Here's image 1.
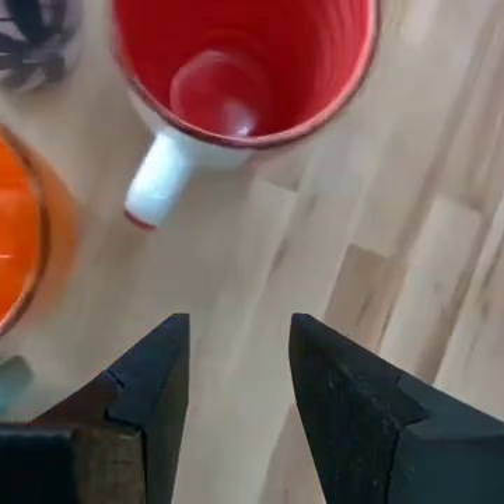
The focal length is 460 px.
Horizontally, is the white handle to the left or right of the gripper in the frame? left
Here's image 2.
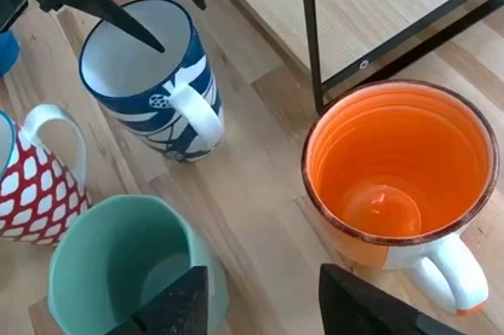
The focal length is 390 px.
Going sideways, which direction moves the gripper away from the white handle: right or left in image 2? left
